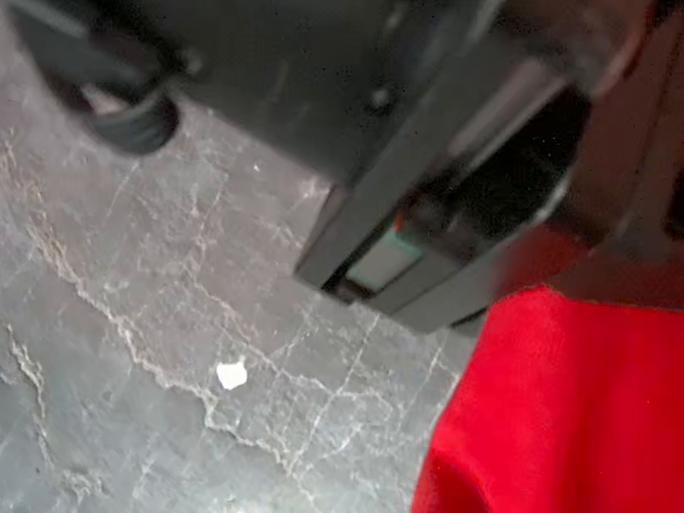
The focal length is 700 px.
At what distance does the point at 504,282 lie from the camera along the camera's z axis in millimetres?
97

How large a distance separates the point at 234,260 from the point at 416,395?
66mm

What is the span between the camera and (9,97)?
10.37 inches

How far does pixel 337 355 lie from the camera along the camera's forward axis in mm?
181

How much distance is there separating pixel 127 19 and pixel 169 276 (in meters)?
0.123

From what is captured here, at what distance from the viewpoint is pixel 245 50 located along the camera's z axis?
0.091m

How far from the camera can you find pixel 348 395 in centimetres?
17.6

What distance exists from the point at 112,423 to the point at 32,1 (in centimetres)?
12.8

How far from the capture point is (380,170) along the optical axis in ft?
0.292

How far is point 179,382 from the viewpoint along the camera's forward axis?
19.7 cm

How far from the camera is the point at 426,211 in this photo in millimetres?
92

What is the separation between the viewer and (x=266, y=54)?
91 mm

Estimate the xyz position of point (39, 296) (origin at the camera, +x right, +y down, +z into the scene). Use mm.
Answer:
(-84, 12, 228)

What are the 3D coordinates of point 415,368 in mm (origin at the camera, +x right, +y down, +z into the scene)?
(19, 26, 171)

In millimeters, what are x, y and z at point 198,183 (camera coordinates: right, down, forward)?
(-38, -19, 219)
